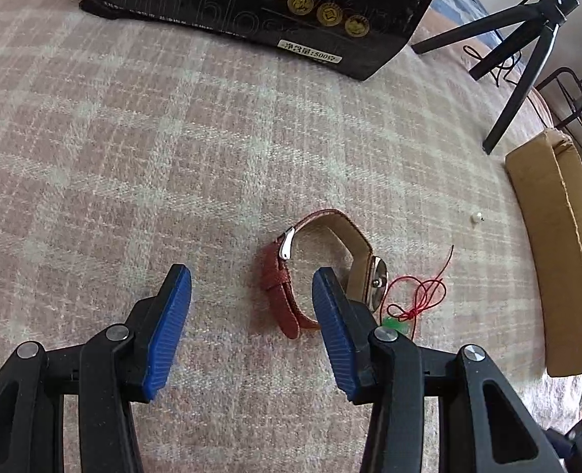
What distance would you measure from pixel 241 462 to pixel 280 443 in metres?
0.021

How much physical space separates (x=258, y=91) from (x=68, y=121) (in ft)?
0.372

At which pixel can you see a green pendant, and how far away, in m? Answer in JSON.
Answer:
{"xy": [415, 300], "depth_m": 0.178}

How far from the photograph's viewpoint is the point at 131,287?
0.397 feet

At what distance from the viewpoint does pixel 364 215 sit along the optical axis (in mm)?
180

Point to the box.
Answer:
[553,259]

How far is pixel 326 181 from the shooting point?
175 mm

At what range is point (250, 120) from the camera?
16.6 cm

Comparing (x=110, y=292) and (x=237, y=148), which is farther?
(x=237, y=148)

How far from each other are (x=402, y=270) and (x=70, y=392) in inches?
6.83

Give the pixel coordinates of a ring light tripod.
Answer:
(522, 42)

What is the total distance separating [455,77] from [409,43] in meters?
0.069

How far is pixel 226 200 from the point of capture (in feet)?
0.488

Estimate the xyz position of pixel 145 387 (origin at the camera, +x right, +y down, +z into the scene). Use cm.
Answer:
(-3.4, 3.8, 6.4)

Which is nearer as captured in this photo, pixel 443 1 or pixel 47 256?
pixel 47 256

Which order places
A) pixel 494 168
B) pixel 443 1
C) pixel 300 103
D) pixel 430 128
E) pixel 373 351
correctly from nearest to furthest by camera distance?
1. pixel 373 351
2. pixel 300 103
3. pixel 430 128
4. pixel 494 168
5. pixel 443 1

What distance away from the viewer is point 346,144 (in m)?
0.189

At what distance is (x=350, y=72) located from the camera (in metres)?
0.208

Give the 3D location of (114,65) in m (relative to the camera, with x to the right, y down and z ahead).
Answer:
(-0.102, -0.099, 0.141)

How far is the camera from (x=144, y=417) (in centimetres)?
10.9

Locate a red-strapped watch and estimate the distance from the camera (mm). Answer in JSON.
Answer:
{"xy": [299, 270], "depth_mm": 156}
